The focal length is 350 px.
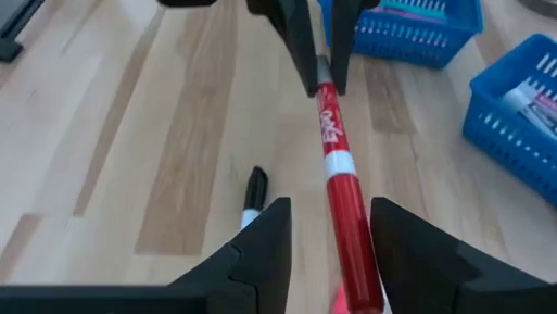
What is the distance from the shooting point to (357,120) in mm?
314

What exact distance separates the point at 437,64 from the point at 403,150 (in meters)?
0.116

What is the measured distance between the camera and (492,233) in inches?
9.98

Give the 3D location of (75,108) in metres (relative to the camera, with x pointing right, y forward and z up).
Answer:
(-0.180, 0.320, 0.044)

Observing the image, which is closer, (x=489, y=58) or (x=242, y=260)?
(x=242, y=260)

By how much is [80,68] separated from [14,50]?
0.229 ft

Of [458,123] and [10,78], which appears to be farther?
[10,78]

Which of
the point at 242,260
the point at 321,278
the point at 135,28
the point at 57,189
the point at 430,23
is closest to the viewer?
the point at 242,260

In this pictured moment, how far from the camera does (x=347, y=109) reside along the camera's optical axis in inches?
12.65

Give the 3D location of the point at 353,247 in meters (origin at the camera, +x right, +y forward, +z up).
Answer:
(0.020, 0.094, -0.024)

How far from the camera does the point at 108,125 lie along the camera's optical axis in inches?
12.17

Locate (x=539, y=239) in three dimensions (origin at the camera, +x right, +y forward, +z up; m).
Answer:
(0.193, 0.250, -0.061)

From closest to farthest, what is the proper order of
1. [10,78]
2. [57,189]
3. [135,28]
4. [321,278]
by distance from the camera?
[321,278]
[57,189]
[10,78]
[135,28]

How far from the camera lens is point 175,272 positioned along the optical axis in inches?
9.41

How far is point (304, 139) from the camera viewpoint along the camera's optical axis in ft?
0.989

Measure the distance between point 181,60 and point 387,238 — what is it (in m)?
0.318

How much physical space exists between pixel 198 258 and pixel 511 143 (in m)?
0.248

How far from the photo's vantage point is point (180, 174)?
0.282 metres

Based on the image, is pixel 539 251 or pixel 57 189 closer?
pixel 539 251

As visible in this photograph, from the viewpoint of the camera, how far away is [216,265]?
66mm

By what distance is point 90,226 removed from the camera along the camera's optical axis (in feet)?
0.845

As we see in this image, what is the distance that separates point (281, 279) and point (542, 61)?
1.130ft

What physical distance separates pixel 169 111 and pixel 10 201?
13.4cm
